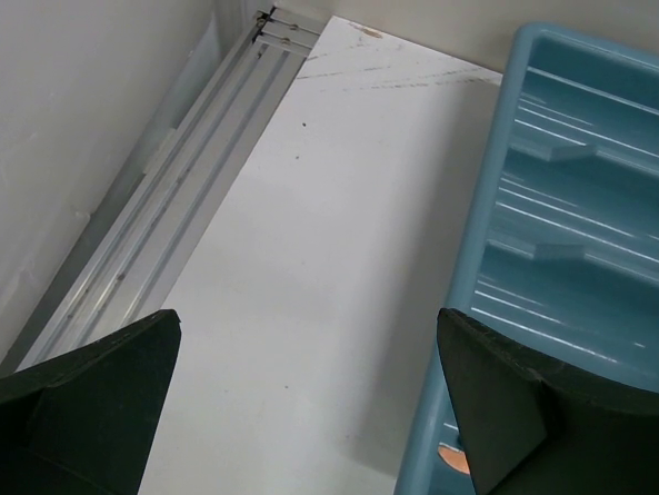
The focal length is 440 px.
the metal rail at <176, 187> forward separation from the gripper tips along the gripper's pointing direction ... 0.286 meters
the metal rail at <176, 187> lateral offset relative to the gripper ... Left: 0.151 meters
